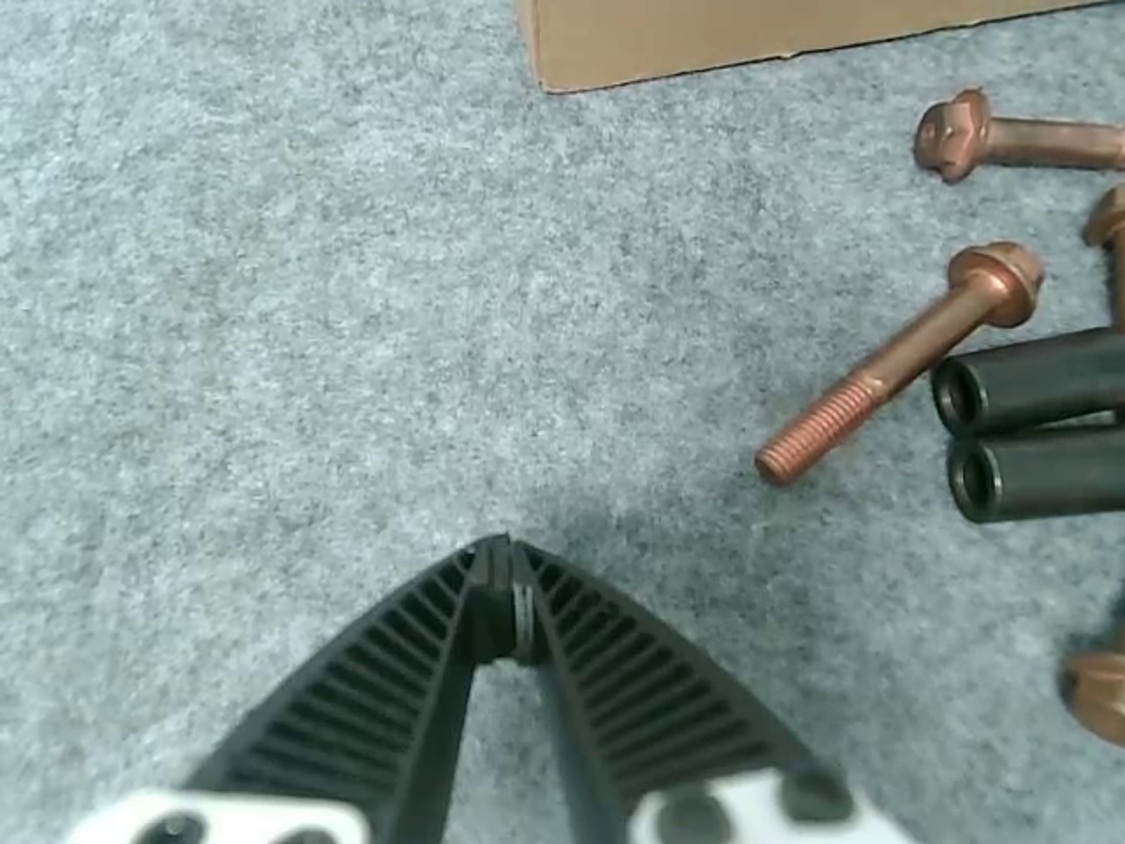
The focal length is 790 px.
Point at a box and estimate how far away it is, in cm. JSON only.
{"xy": [584, 43], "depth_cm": 19.6}
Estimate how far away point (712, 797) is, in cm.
7.5
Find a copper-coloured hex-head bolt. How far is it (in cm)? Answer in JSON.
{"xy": [997, 276], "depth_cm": 17.0}
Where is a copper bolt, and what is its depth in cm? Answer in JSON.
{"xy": [1095, 672], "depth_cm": 14.5}
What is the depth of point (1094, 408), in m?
0.16
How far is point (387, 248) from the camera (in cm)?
19.2
